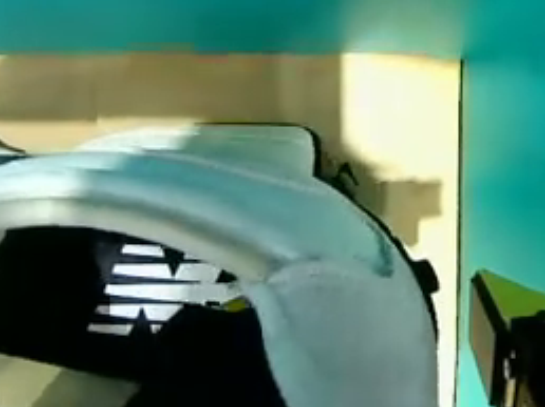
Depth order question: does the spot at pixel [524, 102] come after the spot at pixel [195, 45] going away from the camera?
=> No
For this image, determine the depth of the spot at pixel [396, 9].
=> 9.2 cm
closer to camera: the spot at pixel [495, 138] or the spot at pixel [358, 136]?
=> The spot at pixel [495, 138]
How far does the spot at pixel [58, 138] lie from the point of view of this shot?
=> 16.4 cm
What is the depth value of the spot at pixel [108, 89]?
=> 16.2 cm
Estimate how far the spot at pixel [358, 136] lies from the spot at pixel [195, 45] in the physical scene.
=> 7.1 cm
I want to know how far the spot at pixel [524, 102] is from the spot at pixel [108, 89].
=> 15.1 cm
